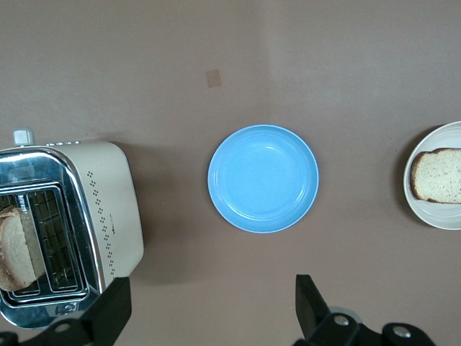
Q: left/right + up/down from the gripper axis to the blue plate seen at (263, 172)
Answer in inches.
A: It's 2.6 inches right and 1.5 inches up in the gripper's frame.
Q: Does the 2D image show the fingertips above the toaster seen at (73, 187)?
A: No.
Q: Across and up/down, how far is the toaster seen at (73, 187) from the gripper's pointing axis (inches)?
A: Aligning the claw with the toaster seen at (73, 187) in the gripper's frame takes 7.5 inches left and 1.3 inches up.
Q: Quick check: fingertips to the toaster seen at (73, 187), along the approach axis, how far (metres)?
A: About 0.187 metres along the axis.
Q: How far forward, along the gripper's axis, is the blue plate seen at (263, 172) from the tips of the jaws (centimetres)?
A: The blue plate seen at (263, 172): 35.4 centimetres.
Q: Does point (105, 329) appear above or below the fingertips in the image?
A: In the image, point (105, 329) is below the fingertips.
